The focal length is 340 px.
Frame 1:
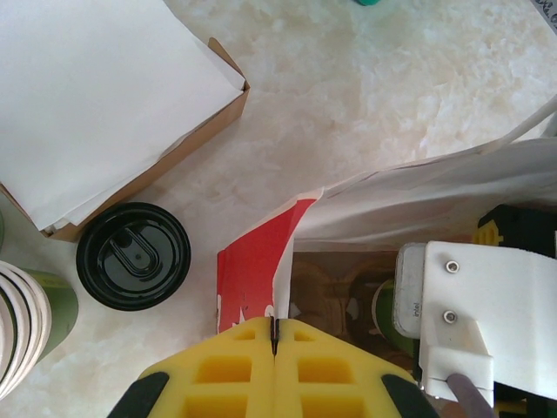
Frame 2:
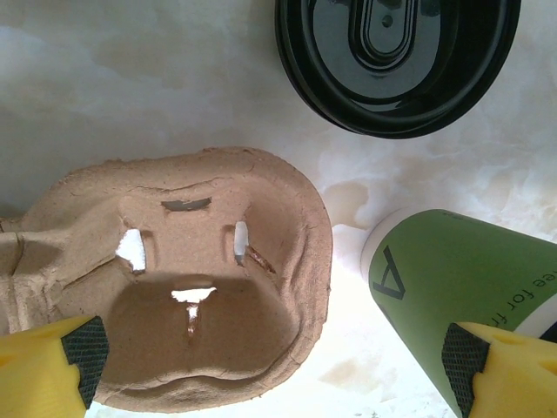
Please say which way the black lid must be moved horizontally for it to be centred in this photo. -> Left
